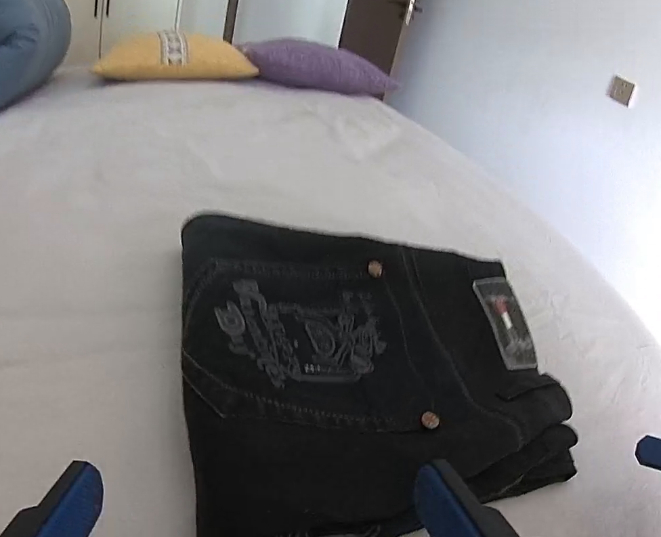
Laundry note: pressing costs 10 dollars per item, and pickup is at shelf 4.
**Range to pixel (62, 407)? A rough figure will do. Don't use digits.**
Seven inches.

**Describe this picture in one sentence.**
A folded pair of dark jeans lies on a bed with a pale sheet, with cushions at the far end and parts of a gripper at the bottom edge.

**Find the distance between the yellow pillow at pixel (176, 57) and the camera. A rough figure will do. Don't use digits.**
Thirty-six inches.

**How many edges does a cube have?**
12 edges

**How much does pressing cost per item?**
10 dollars

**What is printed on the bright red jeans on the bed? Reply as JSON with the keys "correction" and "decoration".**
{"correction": "the jeans are black, not bright red", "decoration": "a grey design with lettering on the back pocket"}

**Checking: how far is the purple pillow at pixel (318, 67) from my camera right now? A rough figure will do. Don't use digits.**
Forty-one inches.

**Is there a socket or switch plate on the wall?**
Yes, on the right.

